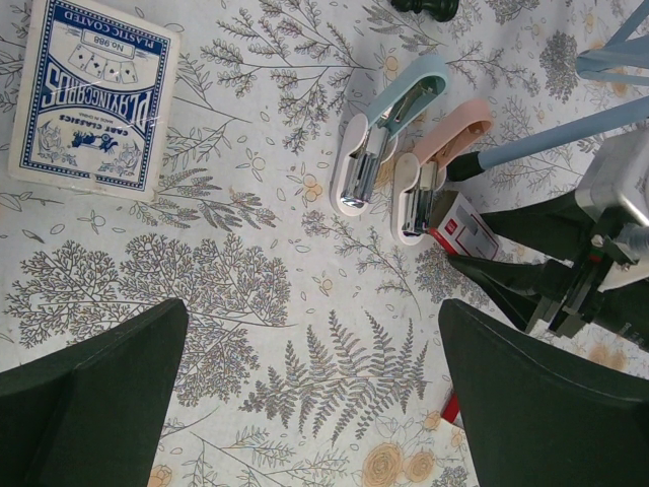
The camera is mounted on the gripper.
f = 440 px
> Measure how far the blue stapler at (386, 127) and the point at (43, 285) are from each other.
22.0 cm
> Check if the point at (43, 285) is closer to camera than the blue stapler at (386, 127). Return a boolean.
True
> I need to know: is the point at (594, 24) nearer the camera than the point at (534, 144) is? Return a boolean.
False
> I need to know which of the point at (393, 75) and the point at (80, 278) is farther from the camera.
The point at (393, 75)
> What is the direct line distance between the point at (77, 119) and the point at (393, 75)?
20.9 cm
